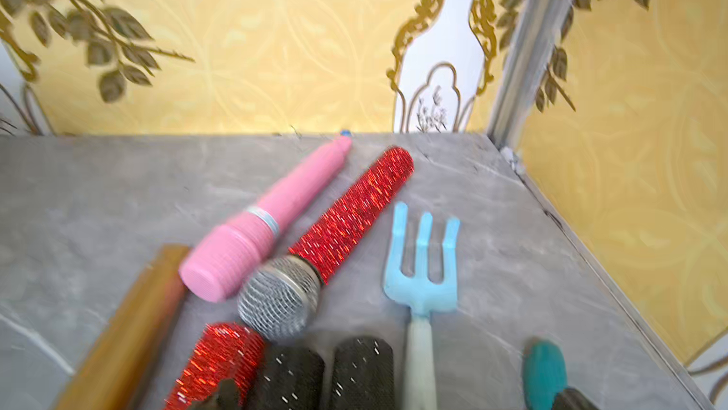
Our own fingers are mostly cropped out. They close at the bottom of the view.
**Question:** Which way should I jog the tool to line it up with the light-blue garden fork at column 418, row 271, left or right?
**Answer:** right

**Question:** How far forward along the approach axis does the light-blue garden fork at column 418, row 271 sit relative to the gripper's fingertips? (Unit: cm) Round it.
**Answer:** 17 cm

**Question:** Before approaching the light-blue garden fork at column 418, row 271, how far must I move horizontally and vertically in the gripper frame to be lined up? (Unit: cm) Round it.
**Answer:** 3 cm to the right, then 7 cm down

